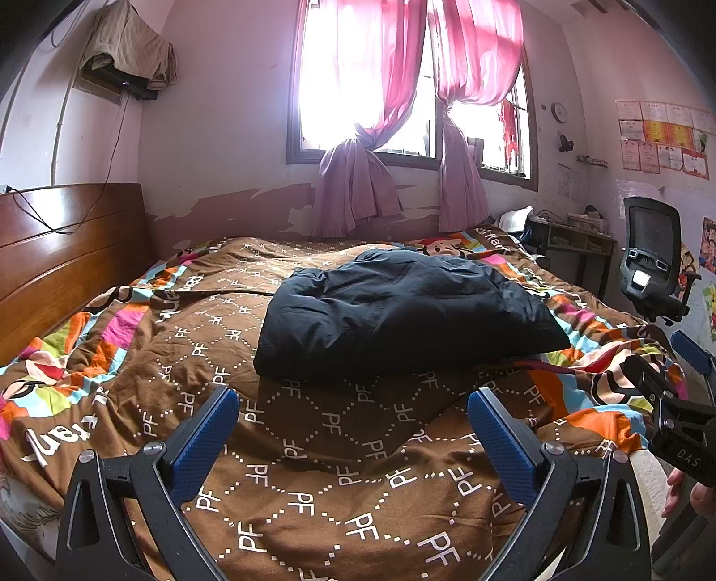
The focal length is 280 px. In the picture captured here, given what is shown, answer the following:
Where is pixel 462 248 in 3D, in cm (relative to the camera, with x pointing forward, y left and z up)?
(133.1, -56.6, 32.2)

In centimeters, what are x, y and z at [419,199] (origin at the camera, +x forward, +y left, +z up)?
(147.5, -38.2, 64.7)

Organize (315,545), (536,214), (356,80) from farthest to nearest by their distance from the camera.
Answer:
(536,214)
(356,80)
(315,545)

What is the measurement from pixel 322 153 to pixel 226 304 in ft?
3.688

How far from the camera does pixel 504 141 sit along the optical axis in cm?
144.7

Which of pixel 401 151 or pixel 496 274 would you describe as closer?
pixel 496 274

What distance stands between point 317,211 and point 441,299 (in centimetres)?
114.6

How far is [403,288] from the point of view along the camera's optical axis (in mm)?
404

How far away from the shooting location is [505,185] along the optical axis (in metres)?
1.526

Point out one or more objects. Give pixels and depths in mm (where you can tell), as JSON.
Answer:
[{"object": "dark navy padded garment", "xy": [402, 321], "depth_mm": 362}, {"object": "wooden headboard", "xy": [58, 250]}]

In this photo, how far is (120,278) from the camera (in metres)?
0.899

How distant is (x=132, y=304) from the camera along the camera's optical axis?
0.604 meters

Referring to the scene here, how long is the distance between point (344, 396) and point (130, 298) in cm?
71.2

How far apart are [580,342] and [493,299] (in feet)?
1.395

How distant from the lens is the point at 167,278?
831mm

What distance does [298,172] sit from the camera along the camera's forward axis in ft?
4.328

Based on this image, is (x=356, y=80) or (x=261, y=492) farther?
(x=356, y=80)

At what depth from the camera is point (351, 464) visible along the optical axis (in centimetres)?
29.1
